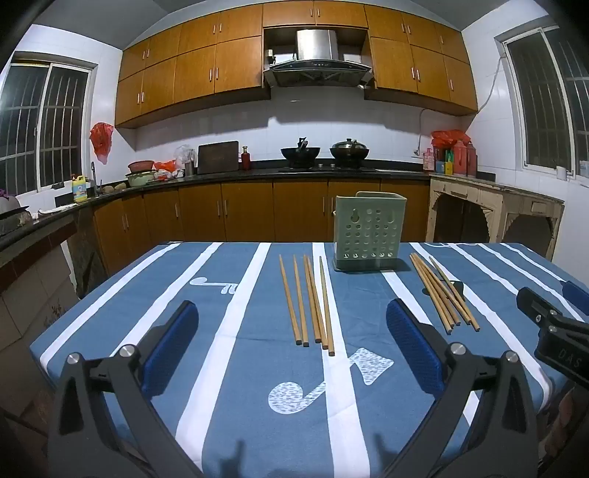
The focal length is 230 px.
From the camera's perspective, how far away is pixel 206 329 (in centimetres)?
26.6

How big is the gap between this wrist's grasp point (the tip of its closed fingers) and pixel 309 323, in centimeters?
17.3

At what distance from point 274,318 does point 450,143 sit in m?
2.212

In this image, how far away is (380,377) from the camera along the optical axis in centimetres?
19.0

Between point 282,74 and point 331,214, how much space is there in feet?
3.972

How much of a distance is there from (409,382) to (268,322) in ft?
0.630

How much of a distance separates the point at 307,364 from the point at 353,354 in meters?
0.053

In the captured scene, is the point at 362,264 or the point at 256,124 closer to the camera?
the point at 362,264

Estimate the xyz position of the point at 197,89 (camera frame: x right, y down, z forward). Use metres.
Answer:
(-0.823, -1.282, 1.475)

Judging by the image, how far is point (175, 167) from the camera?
1.991 metres

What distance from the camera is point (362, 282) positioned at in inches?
15.05

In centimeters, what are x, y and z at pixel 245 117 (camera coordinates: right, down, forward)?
(-46.2, -116.4, 188.8)

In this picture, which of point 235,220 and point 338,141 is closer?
point 235,220

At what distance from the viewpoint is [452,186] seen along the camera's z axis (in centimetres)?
110.8

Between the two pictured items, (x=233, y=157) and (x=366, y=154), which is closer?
(x=366, y=154)

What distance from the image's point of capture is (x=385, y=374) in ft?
0.630

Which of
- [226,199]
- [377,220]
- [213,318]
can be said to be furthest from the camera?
[226,199]

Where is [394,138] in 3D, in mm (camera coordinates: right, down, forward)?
(966, -980, 1860)

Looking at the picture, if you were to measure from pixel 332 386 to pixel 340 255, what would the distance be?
26.2cm

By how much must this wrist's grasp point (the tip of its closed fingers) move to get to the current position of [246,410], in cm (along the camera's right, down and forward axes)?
(-4.3, 12.0, 2.9)

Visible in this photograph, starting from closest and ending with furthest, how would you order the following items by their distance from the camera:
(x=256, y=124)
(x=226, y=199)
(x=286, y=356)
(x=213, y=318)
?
(x=286, y=356) → (x=213, y=318) → (x=226, y=199) → (x=256, y=124)

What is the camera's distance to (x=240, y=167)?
2017 mm

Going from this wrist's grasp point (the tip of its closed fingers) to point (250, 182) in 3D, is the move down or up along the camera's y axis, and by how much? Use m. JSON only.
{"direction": "up", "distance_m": 0.437}

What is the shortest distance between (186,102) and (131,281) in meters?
1.866

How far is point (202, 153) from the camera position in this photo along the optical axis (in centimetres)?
196.4

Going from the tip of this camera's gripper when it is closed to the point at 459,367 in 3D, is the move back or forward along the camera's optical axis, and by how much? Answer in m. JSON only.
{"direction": "back", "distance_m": 0.078}

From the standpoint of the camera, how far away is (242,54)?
1.362m
